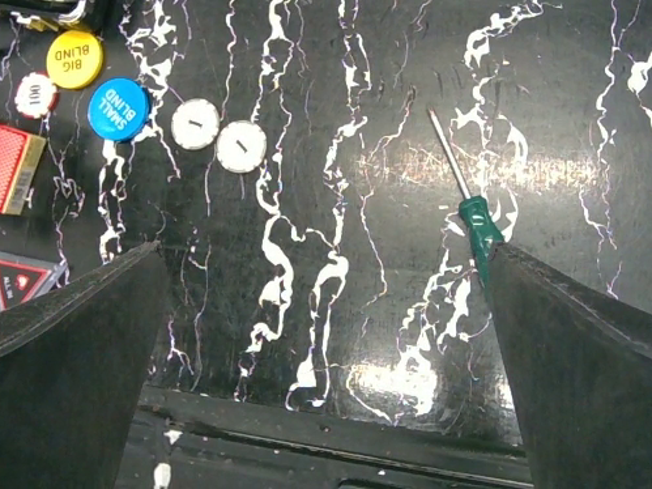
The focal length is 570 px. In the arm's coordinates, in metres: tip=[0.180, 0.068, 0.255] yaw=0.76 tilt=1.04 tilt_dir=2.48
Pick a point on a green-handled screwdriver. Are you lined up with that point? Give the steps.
Green-handled screwdriver: at (477, 221)
Where the gripper would land if lowered vertically: (413, 262)
Gap right in the image ≈ 0.043 m
Gap up in the image ≈ 0.025 m
Image right, in the arm's axes = (cos(yaw), sin(yaw)) = (cos(0.76), sin(0.76)) = (0.725, 0.689)
Image up, in the arm's axes = (-sin(yaw), cos(yaw)) = (-0.689, 0.725)
Move = gap right * image right + gap up * image up = 0.043 * (0.725, 0.689) + 0.025 * (-0.689, 0.725) = (0.014, 0.048) m
Target = tip + move = (0.180, 0.068) + (0.014, 0.048) = (0.194, 0.116) m
Distance to move = sqrt(0.014^2 + 0.048^2) = 0.050 m
Lined up (within 0.02 m)? 0.050 >= 0.02, so no
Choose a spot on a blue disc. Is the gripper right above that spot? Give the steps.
Blue disc: at (116, 109)
Where the gripper would land if lowered vertically: (413, 262)
Gap right in the image ≈ -0.227 m
Gap up in the image ≈ 0.121 m
Image right, in the arm's axes = (cos(yaw), sin(yaw)) = (cos(0.76), sin(0.76)) = (0.725, 0.689)
Image up, in the arm's axes = (-sin(yaw), cos(yaw)) = (-0.689, 0.725)
Move = gap right * image right + gap up * image up = -0.227 * (0.725, 0.689) + 0.121 * (-0.689, 0.725) = (-0.248, -0.069) m
Target = tip + move = (0.180, 0.068) + (-0.248, -0.069) = (-0.068, -0.001) m
Distance to move = sqrt((-0.248)^2 + (-0.069)^2) = 0.257 m
Lined up (within 0.02 m)? 0.257 >= 0.02, so no
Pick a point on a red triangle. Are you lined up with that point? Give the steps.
Red triangle: at (17, 280)
Where the gripper would land if lowered vertically: (413, 262)
Gap right in the image ≈ -0.314 m
Gap up in the image ≈ -0.013 m
Image right, in the arm's axes = (cos(yaw), sin(yaw)) = (cos(0.76), sin(0.76)) = (0.725, 0.689)
Image up, in the arm's axes = (-sin(yaw), cos(yaw)) = (-0.689, 0.725)
Move = gap right * image right + gap up * image up = -0.314 * (0.725, 0.689) + (-0.013) * (-0.689, 0.725) = (-0.219, -0.226) m
Target = tip + move = (0.180, 0.068) + (-0.219, -0.226) = (-0.039, -0.158) m
Distance to move = sqrt((-0.219)^2 + (-0.226)^2) = 0.315 m
Lined up (within 0.02 m)? 0.315 >= 0.02, so no
